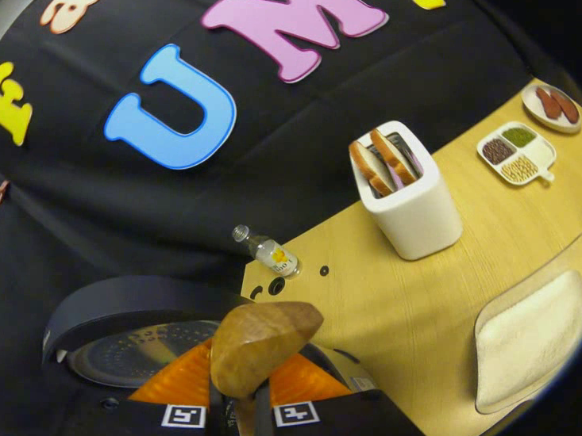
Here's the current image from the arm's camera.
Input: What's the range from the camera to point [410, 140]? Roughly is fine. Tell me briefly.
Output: Depth: 392 mm.
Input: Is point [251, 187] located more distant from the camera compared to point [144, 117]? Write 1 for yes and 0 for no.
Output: 1
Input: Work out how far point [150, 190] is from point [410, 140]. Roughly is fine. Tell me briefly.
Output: That's roughly 703 mm.
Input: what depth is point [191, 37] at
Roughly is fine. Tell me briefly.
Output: Looks like 428 mm.
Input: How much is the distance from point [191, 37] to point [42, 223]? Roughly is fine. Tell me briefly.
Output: The distance is about 917 mm.
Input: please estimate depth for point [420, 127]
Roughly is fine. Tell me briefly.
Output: 592 mm from the camera.
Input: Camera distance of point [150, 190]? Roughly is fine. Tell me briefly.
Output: It's 683 mm away.
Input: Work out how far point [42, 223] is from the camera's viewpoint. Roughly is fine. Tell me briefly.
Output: I'd say 618 mm.
